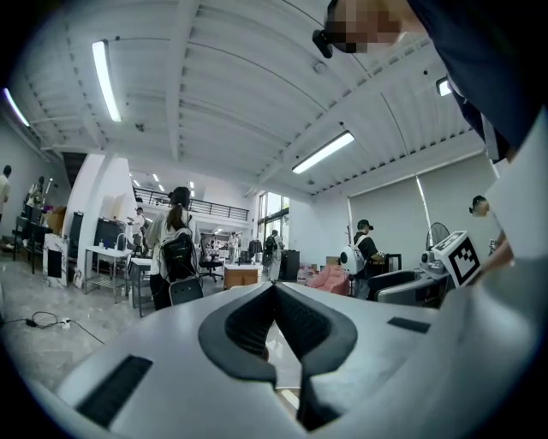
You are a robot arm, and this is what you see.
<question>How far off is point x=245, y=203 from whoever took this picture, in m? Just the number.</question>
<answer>5.23</answer>
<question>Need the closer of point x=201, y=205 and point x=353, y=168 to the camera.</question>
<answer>point x=353, y=168</answer>
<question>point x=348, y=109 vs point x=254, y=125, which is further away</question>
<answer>point x=254, y=125</answer>
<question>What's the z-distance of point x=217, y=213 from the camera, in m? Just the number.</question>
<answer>4.71</answer>
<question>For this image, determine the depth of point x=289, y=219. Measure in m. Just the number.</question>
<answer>4.86</answer>
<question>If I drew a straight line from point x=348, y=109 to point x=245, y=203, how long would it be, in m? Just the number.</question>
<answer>4.60</answer>
